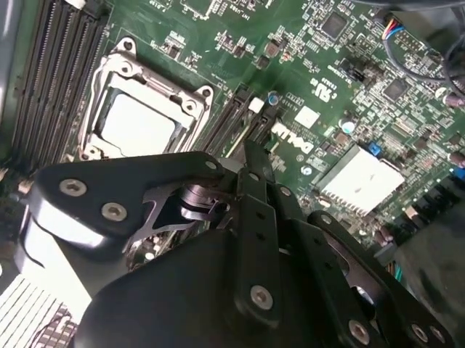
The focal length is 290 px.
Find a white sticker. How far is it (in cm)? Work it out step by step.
Location: (307, 116)
Opposite edges: (299, 112), (314, 122)
Size in the image = √((314 - 299)² + (122 - 112)²) = 18 px
Physical size ≈ 1.3 cm
Depth = focal length × physical size / size in the image = 290 × 1.3 / 18 = 20.9 cm
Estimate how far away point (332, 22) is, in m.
0.166
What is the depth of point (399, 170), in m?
0.205
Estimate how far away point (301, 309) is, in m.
0.074
